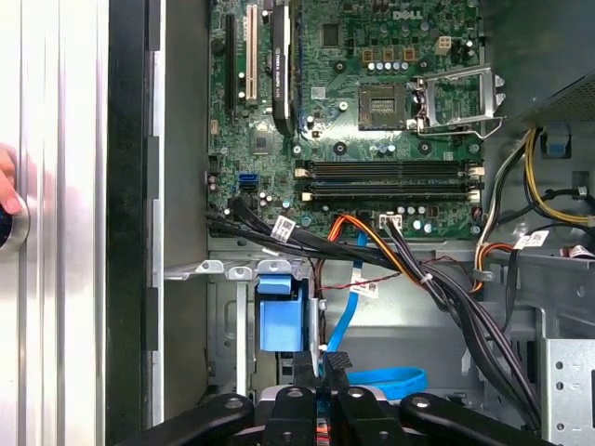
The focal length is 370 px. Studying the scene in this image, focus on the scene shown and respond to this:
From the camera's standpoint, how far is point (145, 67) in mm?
181

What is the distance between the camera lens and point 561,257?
0.215m

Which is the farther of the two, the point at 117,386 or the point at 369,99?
the point at 369,99

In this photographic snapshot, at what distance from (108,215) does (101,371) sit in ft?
0.834

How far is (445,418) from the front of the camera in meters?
0.101

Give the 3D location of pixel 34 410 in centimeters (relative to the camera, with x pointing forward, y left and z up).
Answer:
(36.3, 25.9, -18.3)

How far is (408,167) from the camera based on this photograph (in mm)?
319

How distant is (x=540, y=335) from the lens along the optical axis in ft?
0.780

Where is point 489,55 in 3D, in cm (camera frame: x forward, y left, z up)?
(31.9, -17.0, 15.0)

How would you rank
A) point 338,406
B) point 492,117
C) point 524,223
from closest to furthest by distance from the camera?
point 338,406 < point 492,117 < point 524,223

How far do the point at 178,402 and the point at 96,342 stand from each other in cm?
15.4

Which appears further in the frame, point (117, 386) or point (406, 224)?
point (406, 224)

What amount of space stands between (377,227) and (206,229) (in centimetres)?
15.2

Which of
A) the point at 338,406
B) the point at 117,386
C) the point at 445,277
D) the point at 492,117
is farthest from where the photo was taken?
the point at 492,117

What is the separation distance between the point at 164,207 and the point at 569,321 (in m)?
0.234

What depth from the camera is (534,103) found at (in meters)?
0.259

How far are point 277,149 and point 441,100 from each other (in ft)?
0.497

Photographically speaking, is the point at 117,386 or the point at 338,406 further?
the point at 117,386

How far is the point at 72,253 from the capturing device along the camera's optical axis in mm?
364

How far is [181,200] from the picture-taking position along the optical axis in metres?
0.261

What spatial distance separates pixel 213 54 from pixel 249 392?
29.0 cm

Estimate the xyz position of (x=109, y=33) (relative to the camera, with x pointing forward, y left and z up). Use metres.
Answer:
(0.181, 0.092, 0.096)

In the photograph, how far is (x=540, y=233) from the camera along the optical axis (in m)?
0.245
